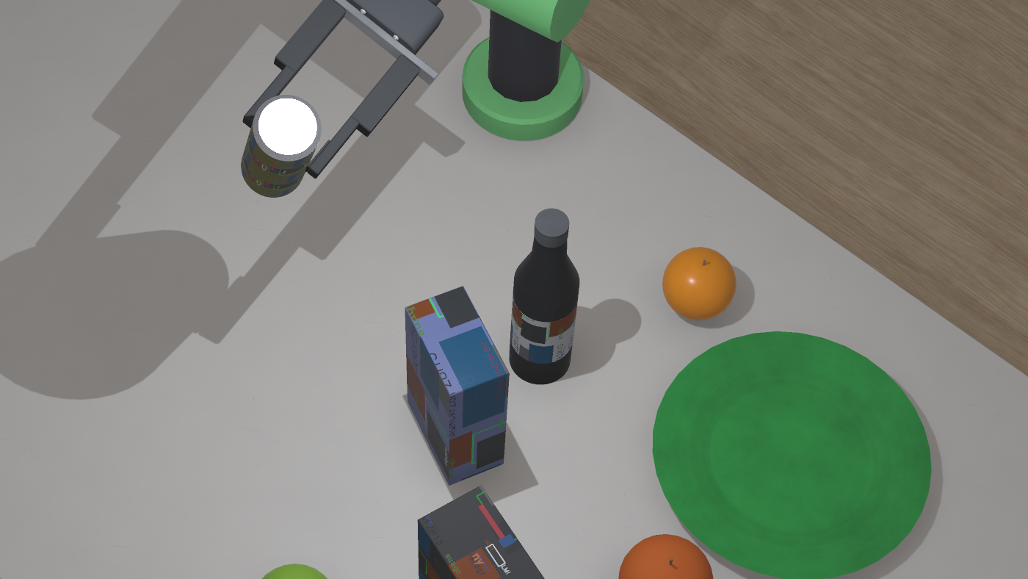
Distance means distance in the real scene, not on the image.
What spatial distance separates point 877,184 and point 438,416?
1.364 m

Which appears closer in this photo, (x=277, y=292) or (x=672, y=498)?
(x=672, y=498)

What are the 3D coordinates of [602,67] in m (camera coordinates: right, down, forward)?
(0.140, -0.351, 2.951)

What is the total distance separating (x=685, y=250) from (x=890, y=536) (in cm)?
33.7

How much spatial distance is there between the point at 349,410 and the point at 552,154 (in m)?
0.365

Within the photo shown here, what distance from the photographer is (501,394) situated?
1.629 metres

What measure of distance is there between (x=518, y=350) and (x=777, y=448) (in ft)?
0.859

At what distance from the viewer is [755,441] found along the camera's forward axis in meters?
1.764

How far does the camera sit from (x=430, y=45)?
6.617ft

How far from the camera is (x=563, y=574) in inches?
66.44

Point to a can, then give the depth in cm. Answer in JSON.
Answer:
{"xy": [280, 145], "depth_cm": 143.1}

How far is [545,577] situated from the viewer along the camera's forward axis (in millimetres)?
1686

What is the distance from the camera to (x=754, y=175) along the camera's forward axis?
2847 millimetres

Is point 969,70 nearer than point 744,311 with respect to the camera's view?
No

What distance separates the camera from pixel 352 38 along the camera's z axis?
2018 millimetres

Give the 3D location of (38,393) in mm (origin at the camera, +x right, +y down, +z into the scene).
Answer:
(-452, 99, 1770)

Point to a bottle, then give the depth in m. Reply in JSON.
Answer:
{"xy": [544, 303], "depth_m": 1.674}

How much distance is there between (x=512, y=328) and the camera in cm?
174.6

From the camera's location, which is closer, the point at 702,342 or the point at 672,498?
the point at 672,498
